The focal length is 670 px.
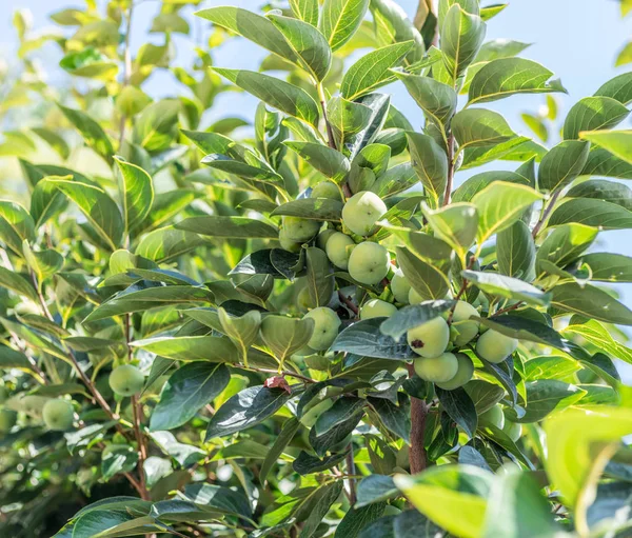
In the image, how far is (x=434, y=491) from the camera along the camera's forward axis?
0.32 m

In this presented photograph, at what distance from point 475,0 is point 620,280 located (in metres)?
0.38

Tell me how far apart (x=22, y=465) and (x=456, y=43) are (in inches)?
49.1

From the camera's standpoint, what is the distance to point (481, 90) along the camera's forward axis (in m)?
0.78

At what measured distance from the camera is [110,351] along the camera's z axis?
113cm

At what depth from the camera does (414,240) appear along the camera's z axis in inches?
23.5

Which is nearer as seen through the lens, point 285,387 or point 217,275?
point 285,387

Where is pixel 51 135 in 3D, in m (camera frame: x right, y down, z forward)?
(-0.67, -0.34, 1.70)

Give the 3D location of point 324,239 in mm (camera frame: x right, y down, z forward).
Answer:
(11, -37, 849)

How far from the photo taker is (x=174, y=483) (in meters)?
1.11

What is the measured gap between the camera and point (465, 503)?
1.08 ft

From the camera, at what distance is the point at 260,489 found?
1.20 m

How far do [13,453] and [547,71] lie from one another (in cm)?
139

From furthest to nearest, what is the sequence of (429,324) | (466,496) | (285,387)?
(285,387) > (429,324) > (466,496)

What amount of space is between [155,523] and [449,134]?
58 centimetres

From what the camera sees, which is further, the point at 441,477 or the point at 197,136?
the point at 197,136

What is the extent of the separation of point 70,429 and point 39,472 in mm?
459

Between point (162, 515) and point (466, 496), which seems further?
point (162, 515)

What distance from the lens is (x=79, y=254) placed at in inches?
59.9

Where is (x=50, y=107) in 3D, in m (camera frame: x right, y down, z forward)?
(-1.60, -0.97, 4.07)

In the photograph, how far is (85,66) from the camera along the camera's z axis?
1659 mm

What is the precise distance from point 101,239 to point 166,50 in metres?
0.80

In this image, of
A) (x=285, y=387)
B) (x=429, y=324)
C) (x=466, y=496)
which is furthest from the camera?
(x=285, y=387)
